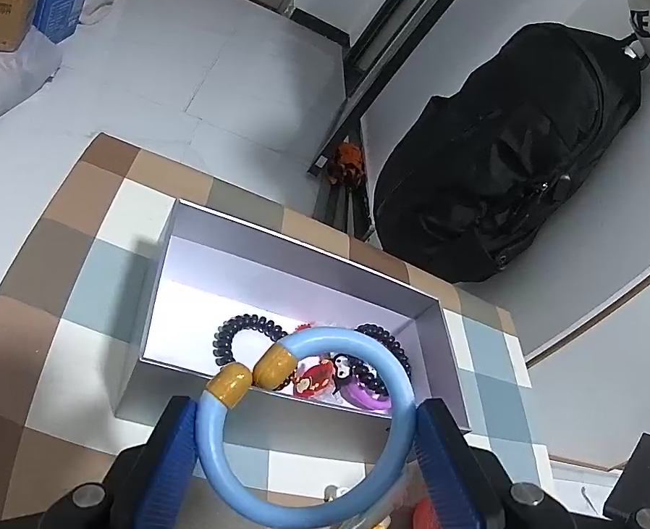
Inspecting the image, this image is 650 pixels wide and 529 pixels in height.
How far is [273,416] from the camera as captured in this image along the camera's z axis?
0.627ft

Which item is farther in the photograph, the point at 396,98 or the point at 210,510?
the point at 396,98

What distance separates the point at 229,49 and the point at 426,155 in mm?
1229

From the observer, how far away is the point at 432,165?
0.61m

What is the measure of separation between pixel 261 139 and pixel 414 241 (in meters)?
0.76

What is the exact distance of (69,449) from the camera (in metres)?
0.17

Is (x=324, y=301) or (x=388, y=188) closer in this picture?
(x=324, y=301)

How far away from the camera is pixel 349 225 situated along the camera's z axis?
1.13m

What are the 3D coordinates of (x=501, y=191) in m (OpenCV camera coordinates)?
(0.223, -0.094, 0.528)

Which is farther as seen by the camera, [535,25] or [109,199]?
[535,25]

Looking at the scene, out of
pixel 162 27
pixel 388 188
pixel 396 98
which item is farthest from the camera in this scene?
pixel 162 27

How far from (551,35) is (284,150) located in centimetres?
87.6

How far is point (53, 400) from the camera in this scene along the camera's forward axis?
6.89 inches

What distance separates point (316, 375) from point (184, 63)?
134.8 cm

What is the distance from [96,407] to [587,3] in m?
0.95

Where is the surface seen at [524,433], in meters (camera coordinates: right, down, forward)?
(0.180, 0.147, 0.350)

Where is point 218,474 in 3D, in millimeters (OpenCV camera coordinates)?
(-26, 51, 99)

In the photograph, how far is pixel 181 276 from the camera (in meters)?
0.26

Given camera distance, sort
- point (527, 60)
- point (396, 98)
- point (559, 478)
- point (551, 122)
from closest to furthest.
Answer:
point (551, 122) < point (527, 60) < point (559, 478) < point (396, 98)

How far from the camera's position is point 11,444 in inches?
5.89

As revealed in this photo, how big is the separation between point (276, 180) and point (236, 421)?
99.6 centimetres

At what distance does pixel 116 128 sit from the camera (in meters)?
0.94

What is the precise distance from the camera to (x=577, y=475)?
977 mm
